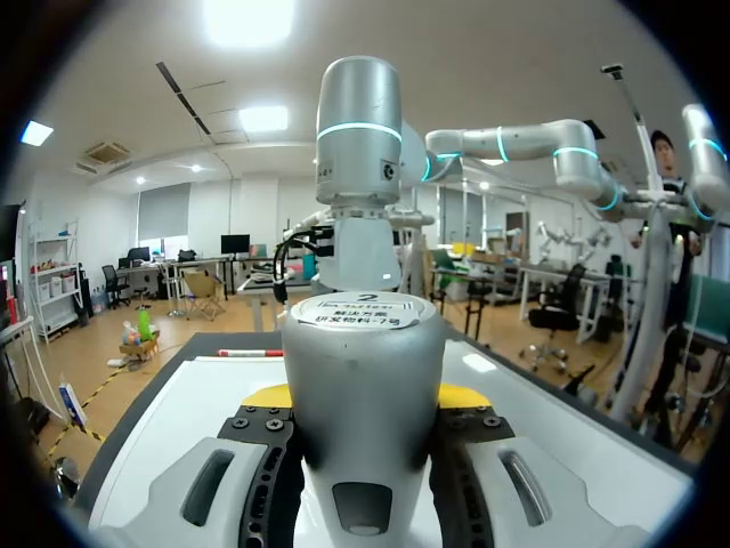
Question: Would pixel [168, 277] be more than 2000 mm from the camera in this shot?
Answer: Yes

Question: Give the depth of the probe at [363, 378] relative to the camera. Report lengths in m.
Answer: 0.059

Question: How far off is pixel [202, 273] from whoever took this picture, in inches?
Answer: 103.3

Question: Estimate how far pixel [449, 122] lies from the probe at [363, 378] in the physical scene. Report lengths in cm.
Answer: 343.6

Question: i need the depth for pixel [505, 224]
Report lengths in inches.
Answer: 185.6

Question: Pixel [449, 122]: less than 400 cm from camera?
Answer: Yes

